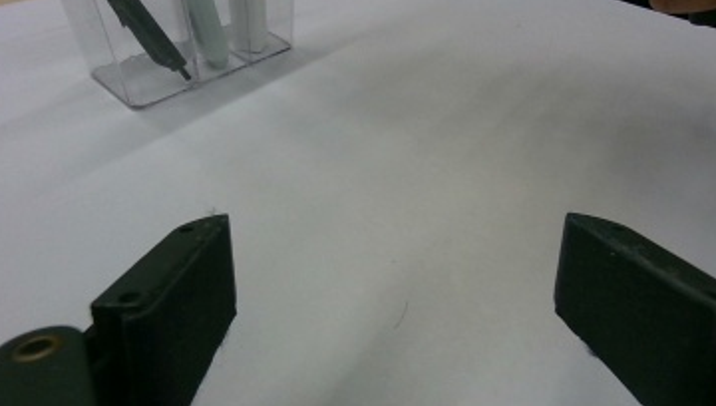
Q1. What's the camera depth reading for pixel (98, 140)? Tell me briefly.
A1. Pixel (98, 140) appears at a camera distance of 233mm.

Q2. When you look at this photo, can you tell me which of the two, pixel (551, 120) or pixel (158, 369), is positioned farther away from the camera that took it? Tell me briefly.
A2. As for pixel (551, 120) and pixel (158, 369), the farther away is pixel (551, 120).

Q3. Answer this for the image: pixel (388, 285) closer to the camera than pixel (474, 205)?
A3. yes

